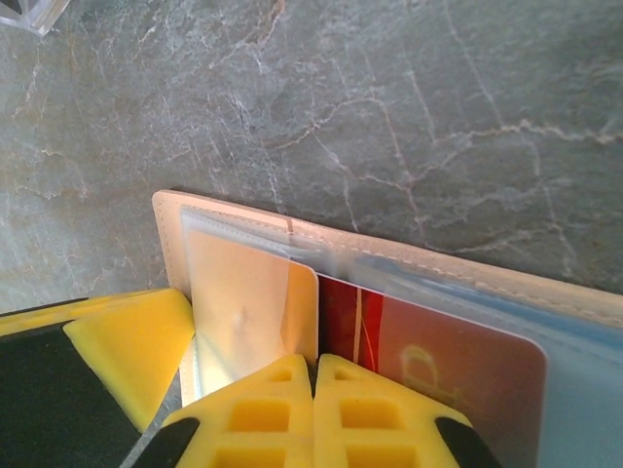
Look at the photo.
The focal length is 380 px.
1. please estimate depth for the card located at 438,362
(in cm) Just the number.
7.7
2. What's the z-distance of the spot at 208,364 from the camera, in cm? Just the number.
13.2
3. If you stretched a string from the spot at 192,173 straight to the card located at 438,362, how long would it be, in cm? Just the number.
8.4
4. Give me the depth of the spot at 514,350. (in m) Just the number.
0.067
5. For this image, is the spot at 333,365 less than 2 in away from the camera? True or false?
False.
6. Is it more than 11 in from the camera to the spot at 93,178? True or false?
False.
